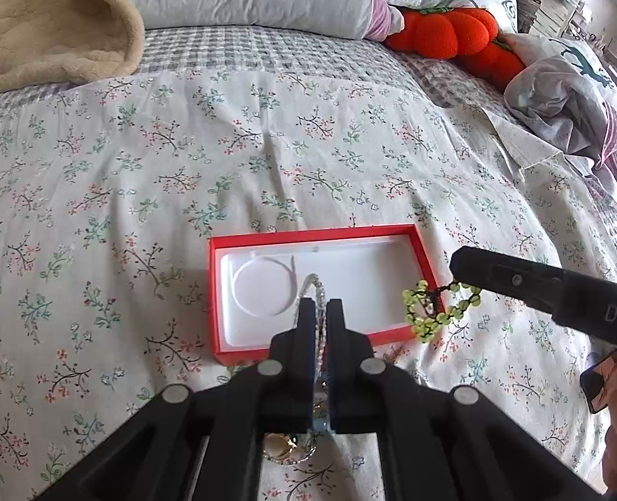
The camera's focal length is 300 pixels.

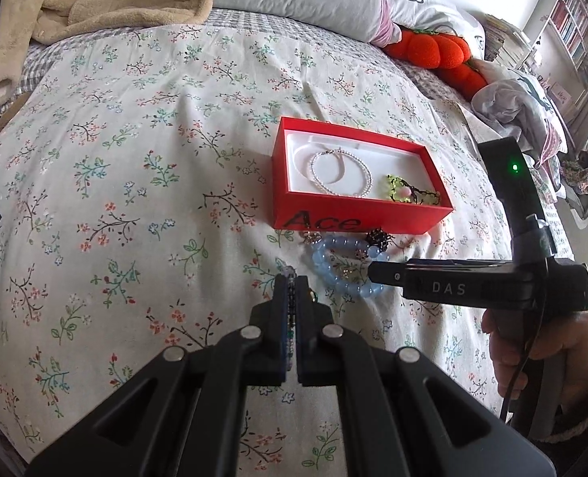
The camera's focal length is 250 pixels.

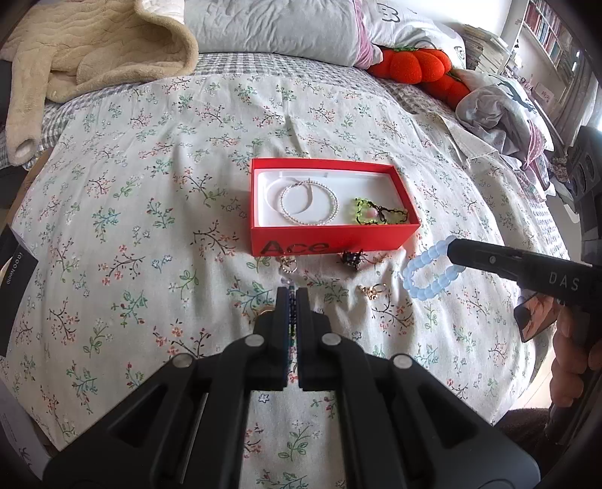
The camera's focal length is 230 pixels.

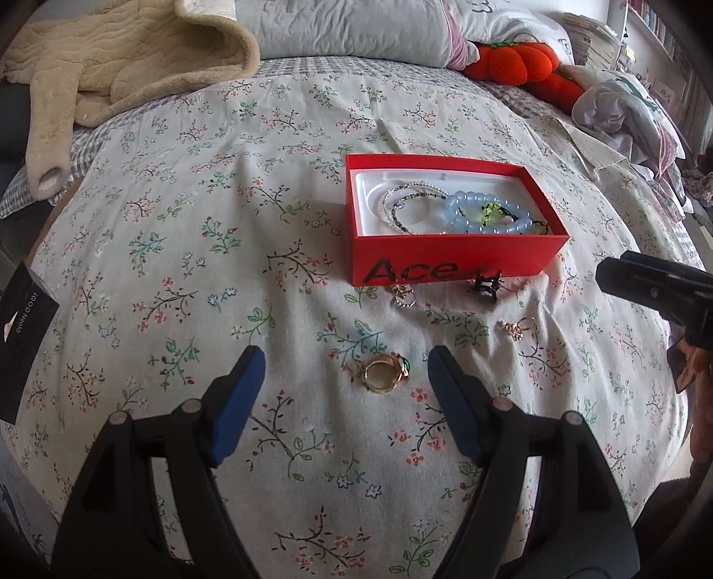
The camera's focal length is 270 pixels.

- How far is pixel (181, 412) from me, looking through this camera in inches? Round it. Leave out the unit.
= 3
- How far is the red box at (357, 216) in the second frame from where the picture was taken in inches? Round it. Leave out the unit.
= 9
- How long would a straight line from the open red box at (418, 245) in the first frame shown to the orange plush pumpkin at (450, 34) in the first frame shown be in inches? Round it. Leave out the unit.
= 27
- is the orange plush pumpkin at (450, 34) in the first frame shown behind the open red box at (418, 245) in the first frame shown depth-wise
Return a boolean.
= true
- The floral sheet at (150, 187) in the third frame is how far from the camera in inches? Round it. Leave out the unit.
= 10
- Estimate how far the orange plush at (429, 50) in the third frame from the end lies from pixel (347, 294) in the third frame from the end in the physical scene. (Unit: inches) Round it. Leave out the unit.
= 34
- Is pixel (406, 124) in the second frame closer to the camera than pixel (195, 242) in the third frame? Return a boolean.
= false
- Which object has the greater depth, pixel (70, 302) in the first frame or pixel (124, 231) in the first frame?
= pixel (124, 231) in the first frame
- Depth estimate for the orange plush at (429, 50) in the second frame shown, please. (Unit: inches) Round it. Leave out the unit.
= 22
